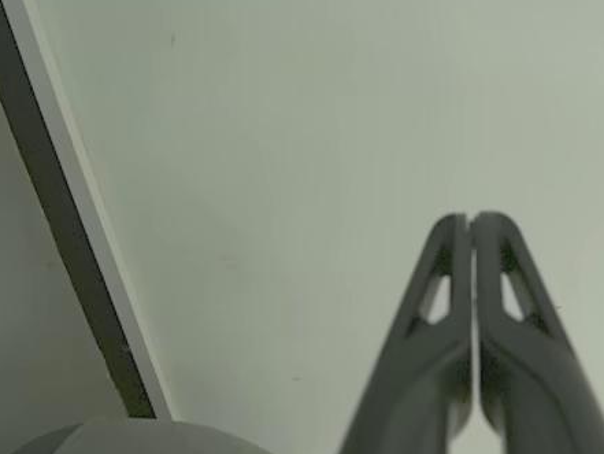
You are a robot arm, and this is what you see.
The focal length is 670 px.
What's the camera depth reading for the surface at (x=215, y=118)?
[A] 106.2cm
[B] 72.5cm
[B] 72.5cm
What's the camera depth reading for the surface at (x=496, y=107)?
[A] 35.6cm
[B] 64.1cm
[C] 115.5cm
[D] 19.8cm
[B] 64.1cm
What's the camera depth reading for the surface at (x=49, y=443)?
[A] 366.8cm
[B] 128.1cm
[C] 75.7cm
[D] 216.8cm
[C] 75.7cm
